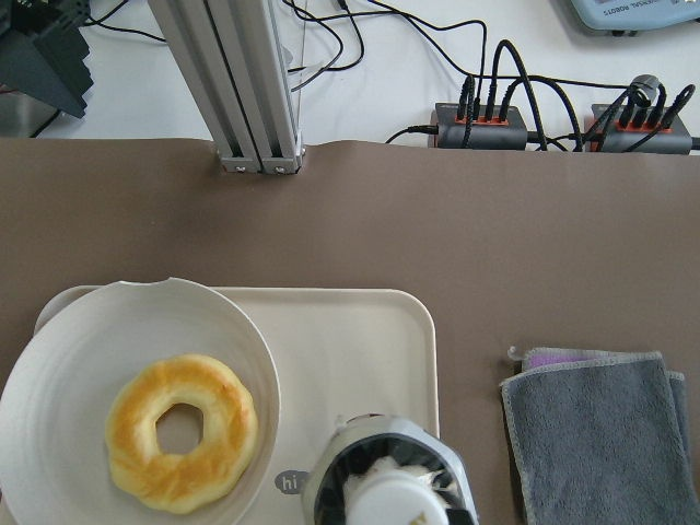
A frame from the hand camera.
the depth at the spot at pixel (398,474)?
approximately 17.8 centimeters
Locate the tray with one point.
(350,350)
